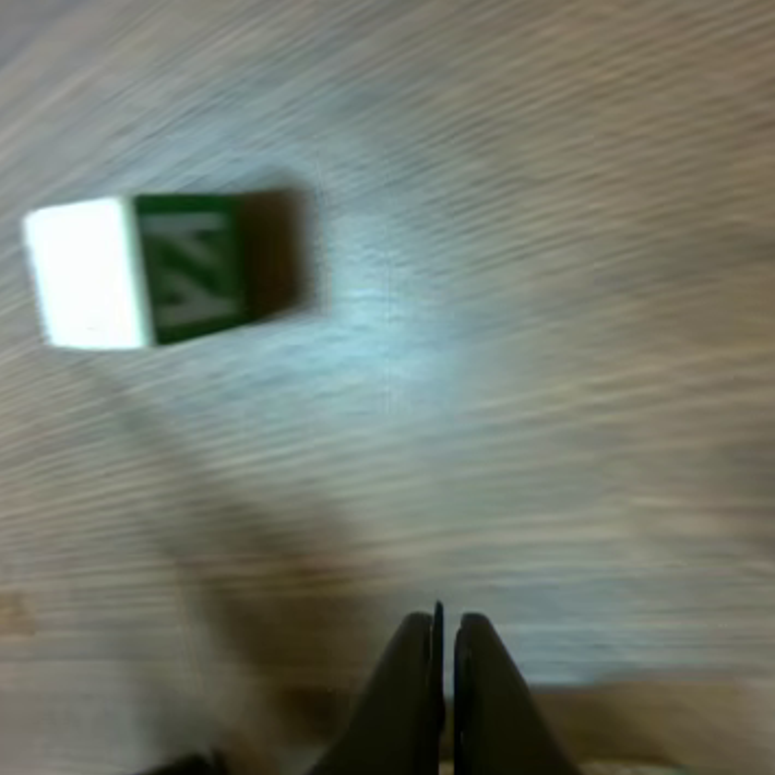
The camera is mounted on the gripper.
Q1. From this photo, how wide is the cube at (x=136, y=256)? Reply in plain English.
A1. The cube at (x=136, y=256): about 2.8 centimetres.

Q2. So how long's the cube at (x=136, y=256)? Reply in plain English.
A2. It measures roughly 4.2 centimetres.

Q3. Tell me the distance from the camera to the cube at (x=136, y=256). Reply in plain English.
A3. It's roughly 13.6 centimetres from the lens.

